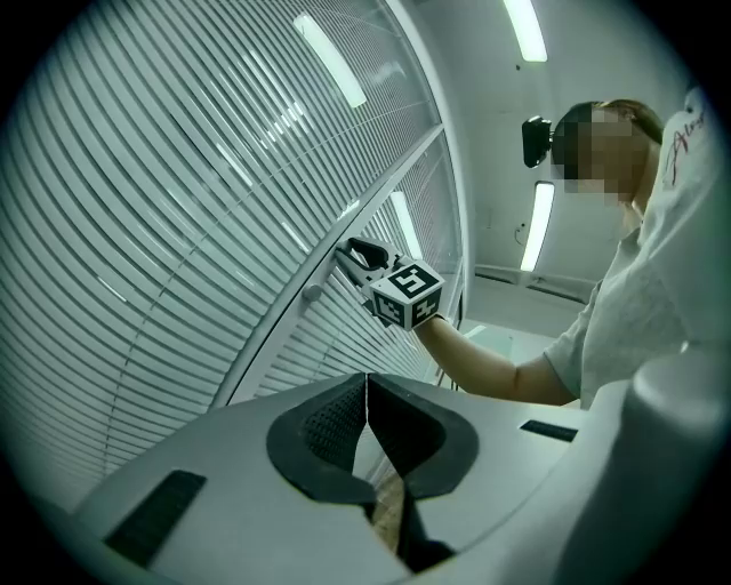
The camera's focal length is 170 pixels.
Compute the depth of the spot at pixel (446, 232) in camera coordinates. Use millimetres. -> 1068 millimetres
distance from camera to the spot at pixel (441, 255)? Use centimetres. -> 104.4 centimetres
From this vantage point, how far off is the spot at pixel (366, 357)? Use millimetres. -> 536 millimetres
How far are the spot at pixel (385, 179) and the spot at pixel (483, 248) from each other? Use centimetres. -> 314.7 centimetres
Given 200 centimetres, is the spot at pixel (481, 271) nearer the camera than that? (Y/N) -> N
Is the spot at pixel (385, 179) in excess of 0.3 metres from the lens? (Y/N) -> Y
